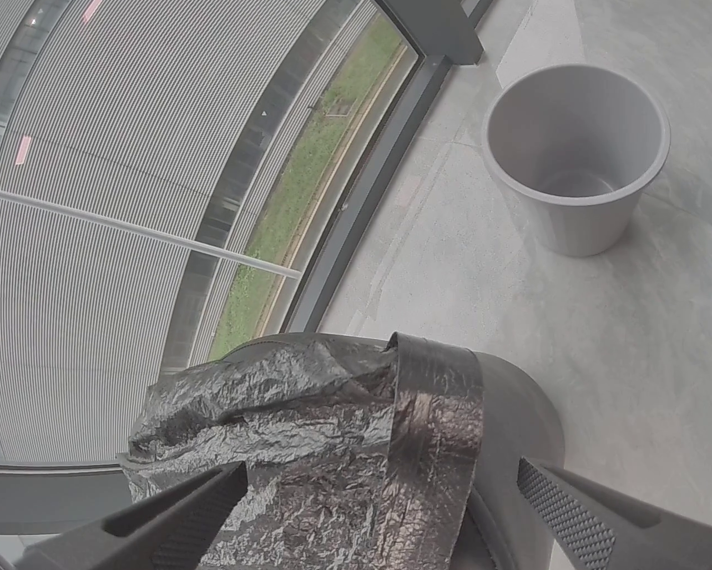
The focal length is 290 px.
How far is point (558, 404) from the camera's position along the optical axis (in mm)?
376

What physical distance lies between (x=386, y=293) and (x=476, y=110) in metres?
0.51

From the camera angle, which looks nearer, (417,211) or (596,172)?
(596,172)

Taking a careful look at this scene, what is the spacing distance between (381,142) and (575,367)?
691 millimetres

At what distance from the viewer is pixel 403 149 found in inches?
28.52

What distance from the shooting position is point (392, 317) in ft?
2.08

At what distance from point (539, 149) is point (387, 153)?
15.97 inches

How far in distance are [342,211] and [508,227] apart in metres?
0.42

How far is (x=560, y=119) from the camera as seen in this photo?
340mm

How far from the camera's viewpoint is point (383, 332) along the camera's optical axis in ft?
2.10

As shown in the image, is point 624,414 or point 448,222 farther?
point 448,222

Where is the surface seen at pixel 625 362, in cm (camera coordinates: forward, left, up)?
(32.2, -42.0, -10.9)

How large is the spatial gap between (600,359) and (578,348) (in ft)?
0.14

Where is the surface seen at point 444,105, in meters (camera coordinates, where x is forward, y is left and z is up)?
(0.686, -0.227, 0.487)

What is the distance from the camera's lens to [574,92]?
0.966ft

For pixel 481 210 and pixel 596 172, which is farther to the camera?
pixel 481 210

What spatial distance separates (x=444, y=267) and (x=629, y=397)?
0.42 metres

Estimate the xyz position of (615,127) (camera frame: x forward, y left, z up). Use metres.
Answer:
(0.285, -0.357, 0.238)

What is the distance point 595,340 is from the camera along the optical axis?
36.2cm

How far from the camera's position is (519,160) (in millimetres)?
378

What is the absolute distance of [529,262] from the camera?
1.541ft
